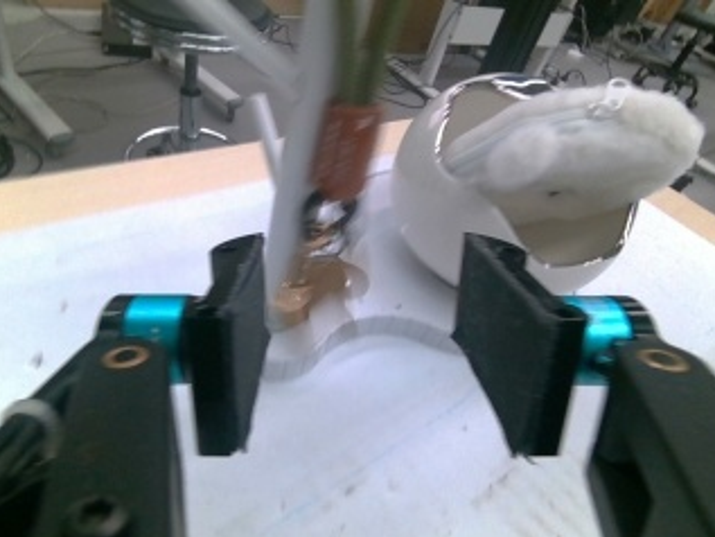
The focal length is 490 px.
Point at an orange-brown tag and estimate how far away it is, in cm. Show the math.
Pixel: (350, 120)
Endpoints: (332, 200), (355, 106)
Size in pixels = √((355 - 332)² + (200 - 106)²) = 97 px
Real size ≈ 3.4 cm
Depth = focal length × real size / size in pixels = 490 × 3.4 / 97 = 17.2 cm
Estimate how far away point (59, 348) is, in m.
0.23
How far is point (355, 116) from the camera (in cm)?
16.4
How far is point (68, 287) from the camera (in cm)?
25.1
